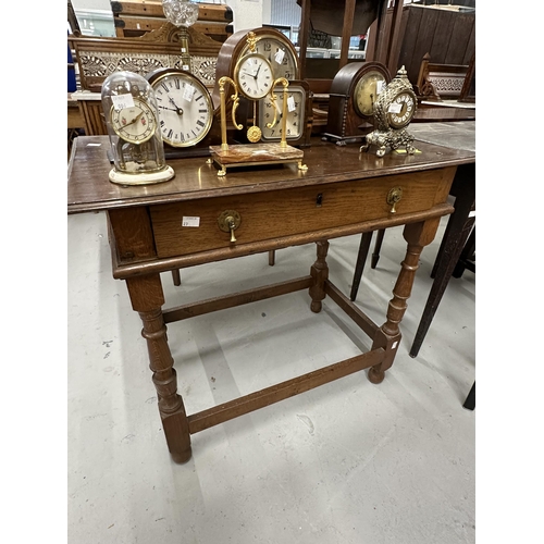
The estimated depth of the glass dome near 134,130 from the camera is 74.3cm.
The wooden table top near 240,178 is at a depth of 78.7cm.
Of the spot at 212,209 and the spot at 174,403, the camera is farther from the spot at 174,403.
